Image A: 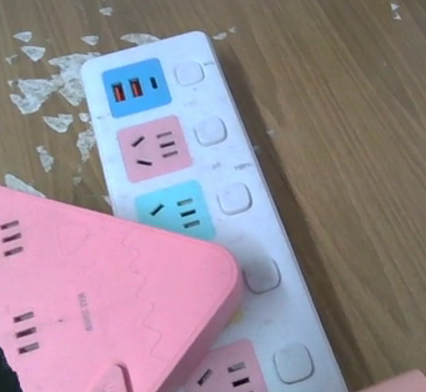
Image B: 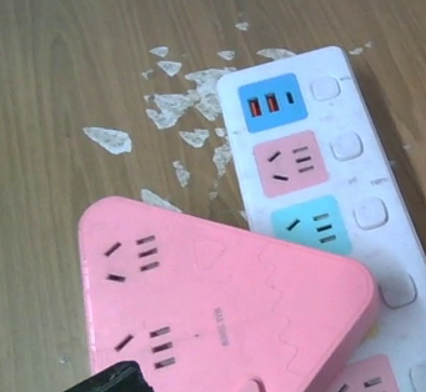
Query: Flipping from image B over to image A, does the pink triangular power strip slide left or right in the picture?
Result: left
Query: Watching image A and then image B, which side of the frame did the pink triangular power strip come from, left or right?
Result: left
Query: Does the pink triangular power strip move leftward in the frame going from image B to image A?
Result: yes
